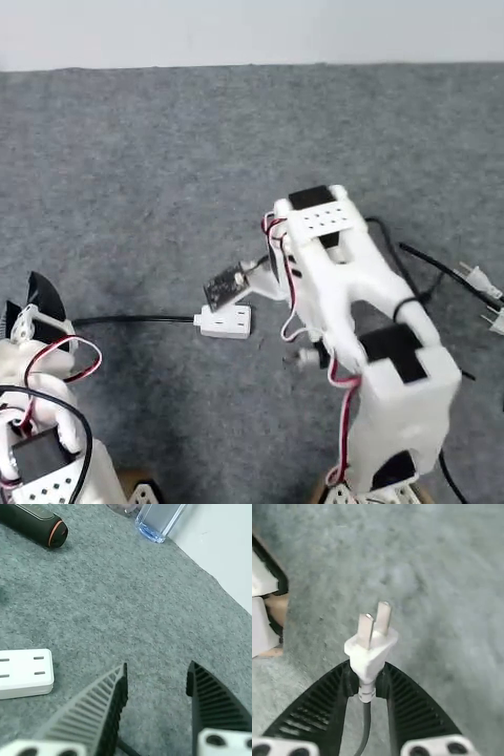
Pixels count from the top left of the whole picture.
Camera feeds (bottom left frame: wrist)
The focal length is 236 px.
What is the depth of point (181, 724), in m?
0.230
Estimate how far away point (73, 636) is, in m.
0.226
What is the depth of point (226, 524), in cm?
40.8
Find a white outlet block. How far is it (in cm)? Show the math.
Pixel: (17, 671)
Endpoints: (17, 649), (20, 696)
Size in the image = sqrt((20 - 17)^2 + (696 - 649)^2) = 47 px
Real size ≈ 3.3 cm
Depth = focal length * real size / size in the image = 236 * 3.3 / 47 = 16.6 cm
